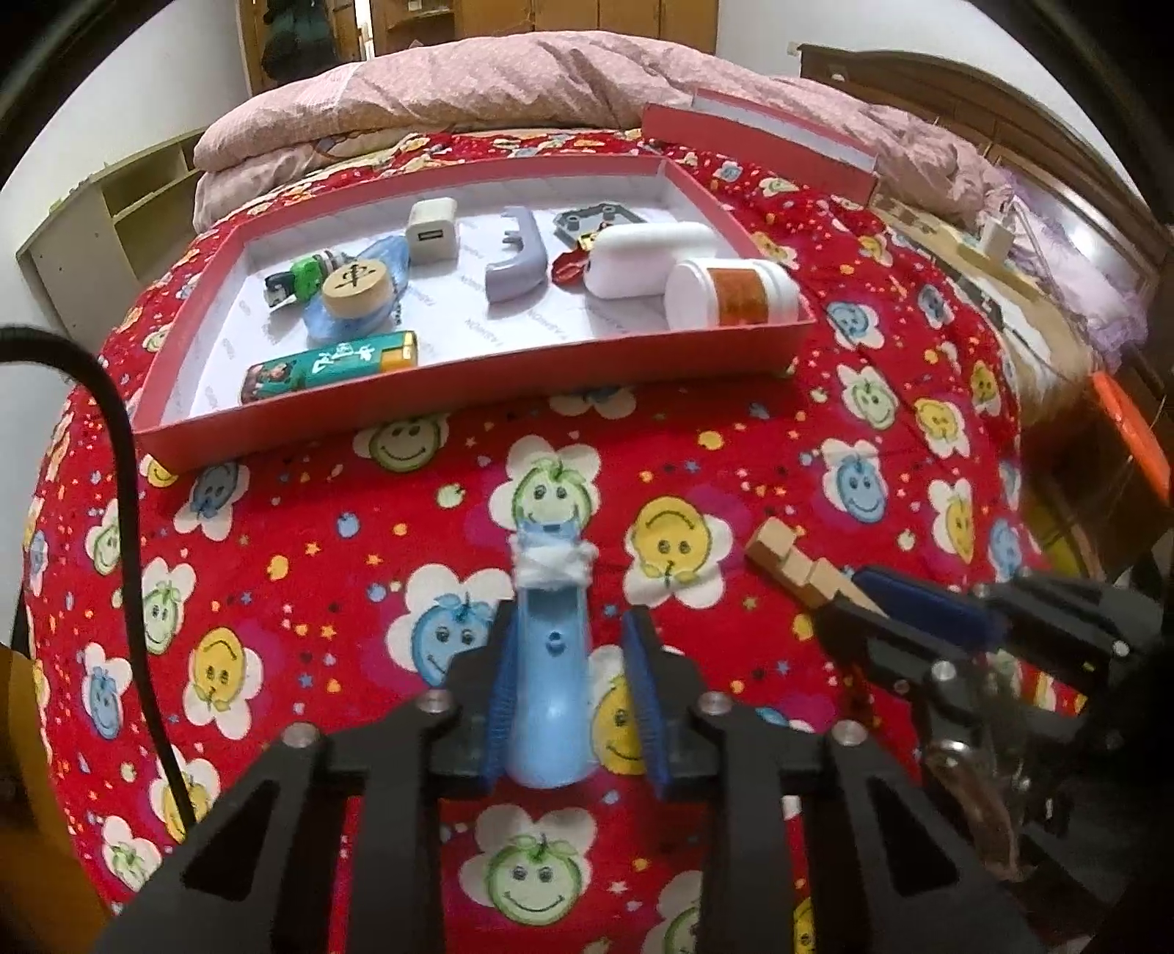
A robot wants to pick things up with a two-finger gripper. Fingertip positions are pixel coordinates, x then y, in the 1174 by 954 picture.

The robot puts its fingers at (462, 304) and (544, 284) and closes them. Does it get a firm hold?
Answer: No

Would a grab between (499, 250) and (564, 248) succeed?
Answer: Yes

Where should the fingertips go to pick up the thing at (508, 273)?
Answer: [[503, 311], [539, 219]]

